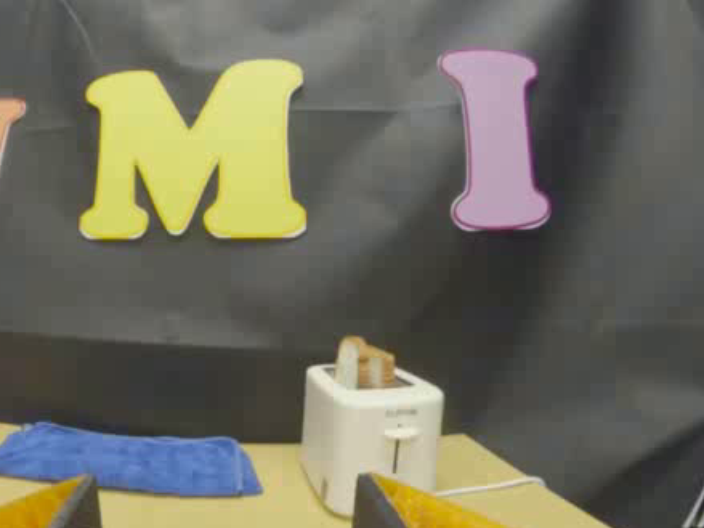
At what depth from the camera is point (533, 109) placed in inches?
27.36

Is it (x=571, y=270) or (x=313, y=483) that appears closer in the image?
(x=313, y=483)

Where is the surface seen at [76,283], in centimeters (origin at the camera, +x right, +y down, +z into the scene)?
(-41.9, 3.6, 69.9)

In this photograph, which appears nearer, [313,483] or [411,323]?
[313,483]

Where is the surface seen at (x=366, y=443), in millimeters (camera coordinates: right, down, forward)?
(22, 209, 500)

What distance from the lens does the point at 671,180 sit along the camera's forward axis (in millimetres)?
700

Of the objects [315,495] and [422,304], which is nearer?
[315,495]

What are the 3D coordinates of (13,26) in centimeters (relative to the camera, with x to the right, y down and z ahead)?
(-63.3, -54.2, 73.4)

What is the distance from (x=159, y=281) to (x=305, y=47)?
47.4cm

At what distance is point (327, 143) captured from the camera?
28.55 inches

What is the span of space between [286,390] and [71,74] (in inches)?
27.70

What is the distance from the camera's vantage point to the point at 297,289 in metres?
0.72

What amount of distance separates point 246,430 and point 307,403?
0.14 metres

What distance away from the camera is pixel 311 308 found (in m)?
0.72

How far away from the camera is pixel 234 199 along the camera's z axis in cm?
72.4

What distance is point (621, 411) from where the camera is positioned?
71.2 centimetres

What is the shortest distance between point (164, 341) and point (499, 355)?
50.2 centimetres

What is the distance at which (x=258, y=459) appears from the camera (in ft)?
2.22

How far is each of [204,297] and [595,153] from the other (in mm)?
644

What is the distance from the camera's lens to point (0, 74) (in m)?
0.72

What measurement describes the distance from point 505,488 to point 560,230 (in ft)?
1.34
